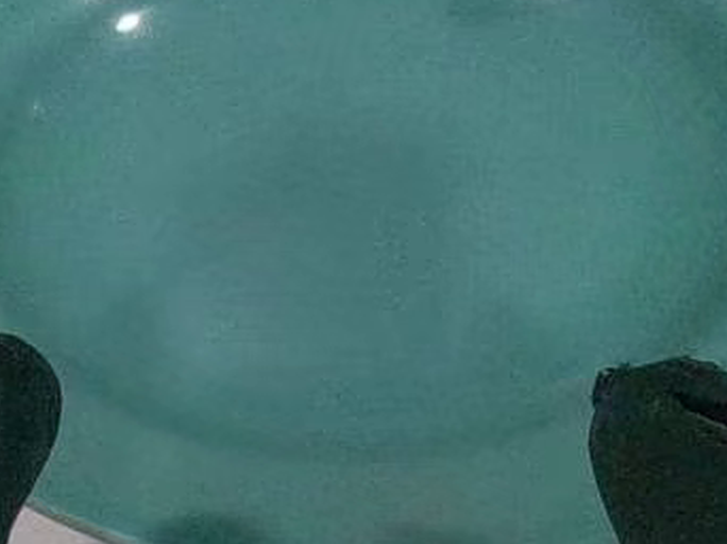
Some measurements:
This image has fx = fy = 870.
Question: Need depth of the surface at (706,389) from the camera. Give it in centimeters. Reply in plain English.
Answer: It's about 8.9 centimeters away.

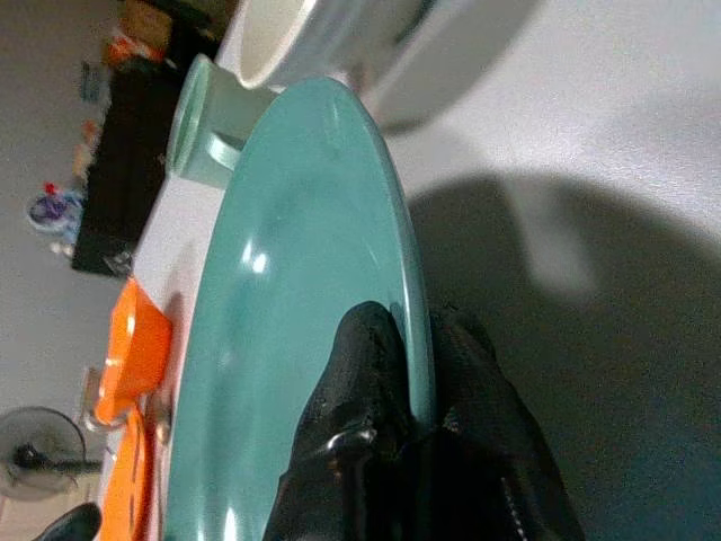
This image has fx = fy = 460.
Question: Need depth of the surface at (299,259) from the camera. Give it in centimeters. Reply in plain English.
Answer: It's about 18.1 centimeters away.

